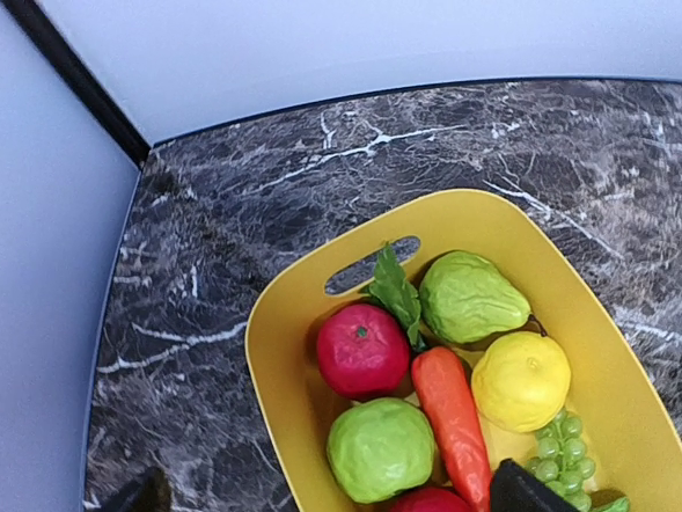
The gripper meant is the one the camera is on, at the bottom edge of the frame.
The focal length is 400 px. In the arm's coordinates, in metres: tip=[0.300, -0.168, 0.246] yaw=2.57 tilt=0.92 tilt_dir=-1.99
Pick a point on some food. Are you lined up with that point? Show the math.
Food: pixel (380, 440)
Going straight down, the gripper lands at: (380, 477)
Offset right in the picture ≈ 0.001 m
Offset up in the picture ≈ 0.024 m
Picture right, in the arm's axes = (cos(yaw), sin(yaw)) = (cos(2.57), sin(2.57)) = (-0.841, 0.541)
Picture up, in the arm's axes = (-sin(yaw), cos(yaw)) = (-0.541, -0.841)
Move = offset right × picture right + offset up × picture up = 0.001 × (-0.841, 0.541) + 0.024 × (-0.541, -0.841) = (-0.014, -0.020) m
Goal = tip + move = (0.300, -0.168) + (-0.014, -0.020) = (0.286, -0.188) m
Distance to move = √((-0.014)² + (-0.020)²) = 0.024 m
Lined up (within 0.02 m)? 0.024 ≥ 0.02, so no
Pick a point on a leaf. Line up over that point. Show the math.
Leaf: pixel (390, 289)
Going straight down, the gripper lands at: (380, 477)
Offset right in the picture ≈ 0.015 m
Offset up in the picture ≈ 0.134 m
Picture right, in the arm's axes = (cos(yaw), sin(yaw)) = (cos(2.57), sin(2.57)) = (-0.841, 0.541)
Picture up, in the arm's axes = (-sin(yaw), cos(yaw)) = (-0.541, -0.841)
Move = offset right × picture right + offset up × picture up = 0.015 × (-0.841, 0.541) + 0.134 × (-0.541, -0.841) = (-0.085, -0.105) m
Goal = tip + move = (0.300, -0.168) + (-0.085, -0.105) = (0.215, -0.273) m
Distance to move = √((-0.085)² + (-0.105)²) = 0.135 m
Already lined up (within 0.02 m)? 0.135 ≥ 0.02, so no
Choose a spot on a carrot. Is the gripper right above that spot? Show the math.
Carrot: pixel (439, 377)
Going straight down, the gripper lands at: (380, 477)
Offset right in the picture ≈ 0.045 m
Offset up in the picture ≈ 0.069 m
Picture right, in the arm's axes = (cos(yaw), sin(yaw)) = (cos(2.57), sin(2.57)) = (-0.841, 0.541)
Picture up, in the arm's axes = (-sin(yaw), cos(yaw)) = (-0.541, -0.841)
Move = offset right × picture right + offset up × picture up = 0.045 × (-0.841, 0.541) + 0.069 × (-0.541, -0.841) = (-0.075, -0.034) m
Goal = tip + move = (0.300, -0.168) + (-0.075, -0.034) = (0.225, -0.202) m
Distance to move = √((-0.075)² + (-0.034)²) = 0.082 m
Lined up (within 0.02 m)? 0.082 ≥ 0.02, so no
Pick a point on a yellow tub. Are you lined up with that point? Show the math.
Yellow tub: pixel (637, 451)
Going straight down, the gripper lands at: (380, 477)
Offset right in the picture ≈ 0.180 m
Offset up in the picture ≈ -0.012 m, after correcting for the viewing angle (in raw pixels, the point is above the landing spot)
Picture right, in the arm's axes = (cos(yaw), sin(yaw)) = (cos(2.57), sin(2.57)) = (-0.841, 0.541)
Picture up, in the arm's axes = (-sin(yaw), cos(yaw)) = (-0.541, -0.841)
Move = offset right × picture right + offset up × picture up = 0.180 × (-0.841, 0.541) + (-0.012) × (-0.541, -0.841) = (-0.145, 0.107) m
Goal = tip + move = (0.300, -0.168) + (-0.145, 0.107) = (0.155, -0.061) m
Distance to move = √((-0.145)² + 0.107²) = 0.180 m
Lined up (within 0.02 m)? 0.180 ≥ 0.02, so no
